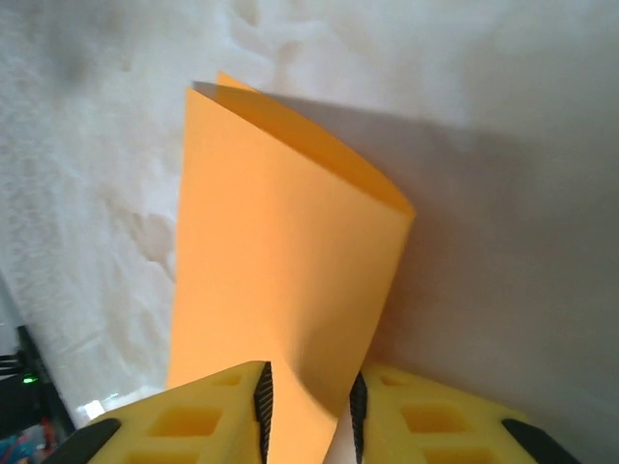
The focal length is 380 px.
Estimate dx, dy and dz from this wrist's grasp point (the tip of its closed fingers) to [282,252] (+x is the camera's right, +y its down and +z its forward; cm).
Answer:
(-0.8, -3.1, 1.5)

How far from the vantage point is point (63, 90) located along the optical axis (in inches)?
9.02

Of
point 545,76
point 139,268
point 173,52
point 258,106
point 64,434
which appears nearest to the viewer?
point 545,76

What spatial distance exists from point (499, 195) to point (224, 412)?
6.4 centimetres

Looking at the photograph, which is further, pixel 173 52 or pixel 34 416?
pixel 34 416

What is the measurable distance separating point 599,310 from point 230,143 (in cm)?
10.1

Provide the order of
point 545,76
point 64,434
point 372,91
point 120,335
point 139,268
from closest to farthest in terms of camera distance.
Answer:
point 545,76
point 372,91
point 139,268
point 120,335
point 64,434

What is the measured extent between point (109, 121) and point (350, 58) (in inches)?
5.89

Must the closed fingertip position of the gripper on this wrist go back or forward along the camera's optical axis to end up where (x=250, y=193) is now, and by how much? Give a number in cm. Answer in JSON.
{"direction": "forward", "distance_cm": 2.2}

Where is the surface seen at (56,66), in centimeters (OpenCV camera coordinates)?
(-15.4, -10.4, 23.0)

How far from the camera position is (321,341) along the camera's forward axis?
10.4cm

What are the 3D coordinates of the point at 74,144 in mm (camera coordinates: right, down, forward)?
(-144, -56, 231)

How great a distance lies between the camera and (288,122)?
102 mm

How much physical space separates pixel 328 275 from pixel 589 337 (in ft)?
0.181

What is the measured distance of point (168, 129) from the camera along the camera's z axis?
149 millimetres

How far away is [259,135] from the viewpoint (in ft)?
0.352

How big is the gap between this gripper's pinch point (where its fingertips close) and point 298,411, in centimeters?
3.4

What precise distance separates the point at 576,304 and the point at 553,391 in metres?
0.018

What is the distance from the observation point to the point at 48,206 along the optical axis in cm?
30.3

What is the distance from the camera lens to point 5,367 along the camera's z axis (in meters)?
0.463

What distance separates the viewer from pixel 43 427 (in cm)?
44.0

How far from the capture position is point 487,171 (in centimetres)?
7.1

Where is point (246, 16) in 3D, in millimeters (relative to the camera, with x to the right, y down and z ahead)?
(-18, -63, 108)

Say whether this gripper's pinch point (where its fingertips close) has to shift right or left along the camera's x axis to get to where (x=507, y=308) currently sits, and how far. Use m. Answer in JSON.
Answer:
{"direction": "right", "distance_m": 0.038}

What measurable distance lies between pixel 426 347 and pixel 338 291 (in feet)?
0.080

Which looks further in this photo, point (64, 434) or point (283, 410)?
point (64, 434)
